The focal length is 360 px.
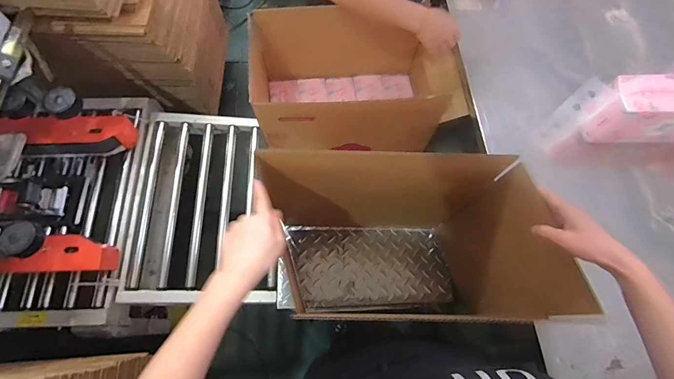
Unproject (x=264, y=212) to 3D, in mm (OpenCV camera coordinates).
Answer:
(-102, 32, 502)

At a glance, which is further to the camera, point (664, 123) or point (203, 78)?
point (203, 78)

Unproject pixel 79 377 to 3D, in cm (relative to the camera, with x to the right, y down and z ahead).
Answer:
(-50.3, 36.8, 70.1)

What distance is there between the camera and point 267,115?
0.81 meters

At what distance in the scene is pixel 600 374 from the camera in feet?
2.12

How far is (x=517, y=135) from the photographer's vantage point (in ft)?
2.99

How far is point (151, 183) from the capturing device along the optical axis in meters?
1.09

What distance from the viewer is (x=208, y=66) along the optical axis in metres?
1.42

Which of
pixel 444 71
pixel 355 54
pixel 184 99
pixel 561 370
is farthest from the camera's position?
pixel 184 99

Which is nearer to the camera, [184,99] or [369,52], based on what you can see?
[369,52]

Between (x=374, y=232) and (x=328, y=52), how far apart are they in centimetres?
53.4

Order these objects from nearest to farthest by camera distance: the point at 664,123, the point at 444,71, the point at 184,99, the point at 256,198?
the point at 256,198, the point at 664,123, the point at 444,71, the point at 184,99

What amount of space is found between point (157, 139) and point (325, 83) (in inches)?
21.93

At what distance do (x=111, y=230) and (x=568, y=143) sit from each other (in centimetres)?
120.2

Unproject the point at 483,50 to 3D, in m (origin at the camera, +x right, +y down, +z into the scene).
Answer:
(0.394, -0.374, 0.968)

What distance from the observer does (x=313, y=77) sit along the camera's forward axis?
1.08 m

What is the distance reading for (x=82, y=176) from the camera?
107.6cm

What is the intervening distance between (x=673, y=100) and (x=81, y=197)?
1.47 meters

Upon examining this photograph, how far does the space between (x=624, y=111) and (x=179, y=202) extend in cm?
111.4

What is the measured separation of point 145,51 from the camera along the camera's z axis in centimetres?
104.7

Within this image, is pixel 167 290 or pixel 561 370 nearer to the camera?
pixel 561 370

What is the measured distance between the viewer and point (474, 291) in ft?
2.98

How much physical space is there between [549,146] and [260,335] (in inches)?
45.12
